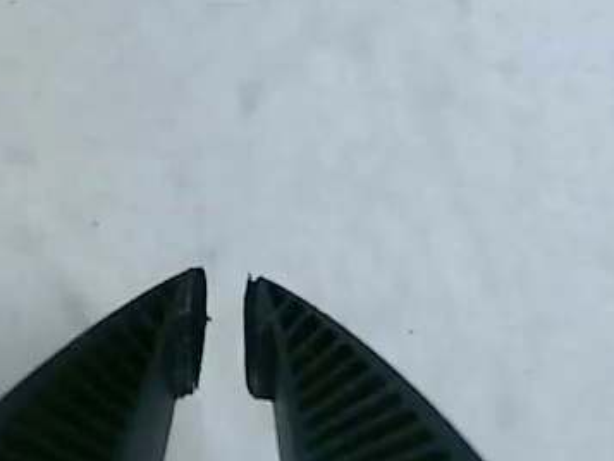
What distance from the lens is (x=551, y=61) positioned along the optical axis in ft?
0.716

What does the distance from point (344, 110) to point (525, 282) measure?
6.2 centimetres

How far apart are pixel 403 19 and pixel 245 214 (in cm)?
7.4

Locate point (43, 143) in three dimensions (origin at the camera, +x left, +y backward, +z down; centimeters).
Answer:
(6.8, -19.6, -2.2)

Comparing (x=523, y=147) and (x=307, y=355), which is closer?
(x=307, y=355)

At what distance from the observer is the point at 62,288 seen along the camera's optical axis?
183 millimetres

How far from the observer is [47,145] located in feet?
0.642

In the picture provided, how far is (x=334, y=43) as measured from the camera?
21.4cm

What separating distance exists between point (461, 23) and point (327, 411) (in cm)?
14.8

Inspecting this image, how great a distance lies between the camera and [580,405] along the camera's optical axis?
0.176 meters

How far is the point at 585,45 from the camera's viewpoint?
22.1 centimetres

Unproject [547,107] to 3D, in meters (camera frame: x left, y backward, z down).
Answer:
(-0.063, -0.211, -0.032)

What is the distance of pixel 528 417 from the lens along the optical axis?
17.5 cm

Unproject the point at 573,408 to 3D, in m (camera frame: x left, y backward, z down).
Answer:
(-0.057, -0.176, 0.038)

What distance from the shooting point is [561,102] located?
0.696ft

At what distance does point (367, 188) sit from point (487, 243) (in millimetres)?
31

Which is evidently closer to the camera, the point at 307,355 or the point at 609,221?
the point at 307,355

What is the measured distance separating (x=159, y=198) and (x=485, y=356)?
0.279 feet

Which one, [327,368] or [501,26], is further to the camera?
[501,26]

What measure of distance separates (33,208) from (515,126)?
0.411 ft

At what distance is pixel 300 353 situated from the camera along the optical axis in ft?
0.387
